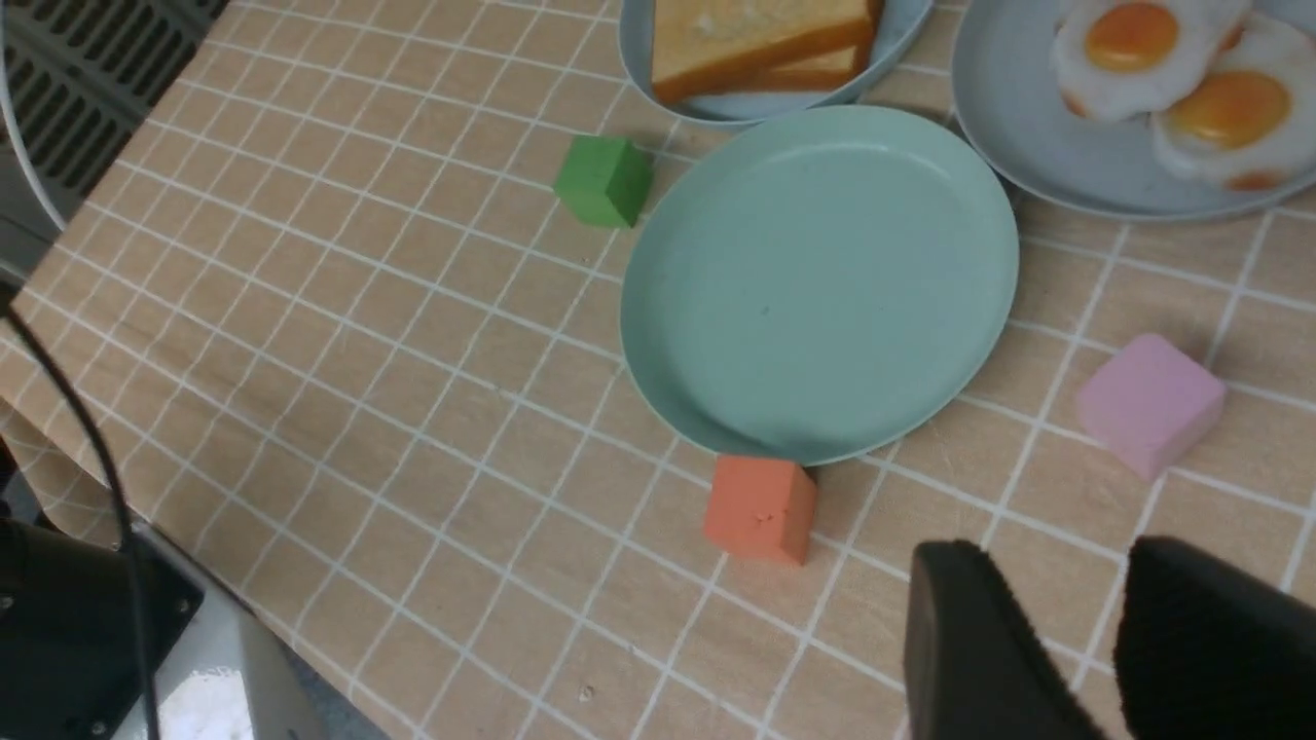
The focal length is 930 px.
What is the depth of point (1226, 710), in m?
0.09
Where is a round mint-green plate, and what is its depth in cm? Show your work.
Position in the image: (825, 265)
Opposite edges: (650, 404), (989, 168)
Size in pixels = √((989 − 650)² + (404 − 168)²) = 413 px
Physical size ≈ 18.6 cm
Distance = focal length × physical size ÷ size in pixels = 930 × 18.6 ÷ 413 = 41.9 cm
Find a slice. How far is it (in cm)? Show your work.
Position in the image: (724, 39)
Opposite edges: (653, 51), (851, 51)
Size in pixels = 851 − 653 = 198 px
Physical size ≈ 10.7 cm
Distance = focal length × physical size ÷ size in pixels = 930 × 10.7 ÷ 198 = 50.3 cm
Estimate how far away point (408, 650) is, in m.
0.46
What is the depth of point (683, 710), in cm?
39.0
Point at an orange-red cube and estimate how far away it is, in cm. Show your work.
Position in the image: (765, 491)
Opposite edges: (710, 500), (812, 517)
Size in pixels = √((812 − 710)² + (517 − 500)²) = 103 px
Physical size ≈ 4.4 cm
Distance = focal length × physical size ÷ size in pixels = 930 × 4.4 ÷ 103 = 39.7 cm
